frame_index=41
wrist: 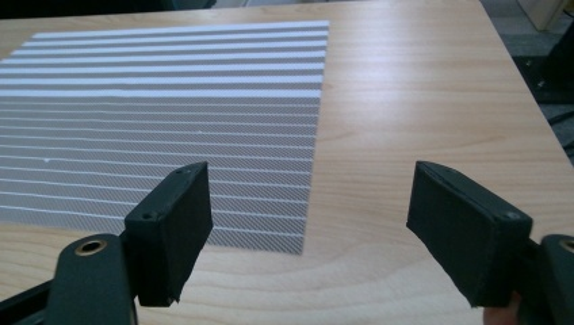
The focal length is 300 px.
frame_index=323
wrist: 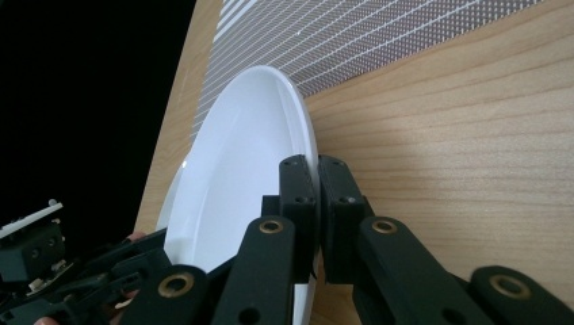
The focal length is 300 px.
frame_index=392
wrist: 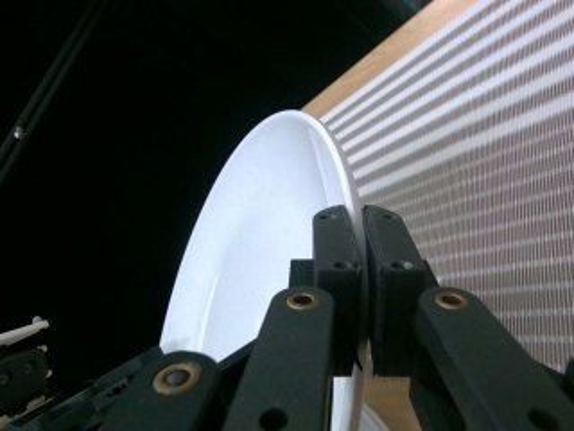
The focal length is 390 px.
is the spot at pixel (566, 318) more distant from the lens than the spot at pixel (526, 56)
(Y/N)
N
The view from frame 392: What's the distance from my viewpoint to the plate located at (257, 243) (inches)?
From the lens, the plate located at (257, 243) is about 8.5 inches away.
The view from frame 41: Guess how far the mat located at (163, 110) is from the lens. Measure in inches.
The range from the camera to the mat located at (163, 110) is 11.6 inches.
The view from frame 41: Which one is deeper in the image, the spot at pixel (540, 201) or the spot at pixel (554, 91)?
Of the spot at pixel (554, 91) and the spot at pixel (540, 201), the more remote from the camera is the spot at pixel (554, 91).
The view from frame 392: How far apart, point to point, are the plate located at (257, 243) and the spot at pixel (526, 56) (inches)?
The straight-line distance between the plate located at (257, 243) and the spot at pixel (526, 56) is 8.5 inches.
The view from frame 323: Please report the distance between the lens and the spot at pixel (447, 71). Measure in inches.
The distance between the camera and the spot at pixel (447, 71) comes out to 4.9 inches.
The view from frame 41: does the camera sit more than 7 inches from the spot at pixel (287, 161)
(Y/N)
Y
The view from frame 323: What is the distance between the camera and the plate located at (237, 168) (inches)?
The plate located at (237, 168) appears at a camera distance of 8.5 inches.
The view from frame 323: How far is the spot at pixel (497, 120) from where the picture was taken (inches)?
The spot at pixel (497, 120) lies at roughly 4.1 inches from the camera.
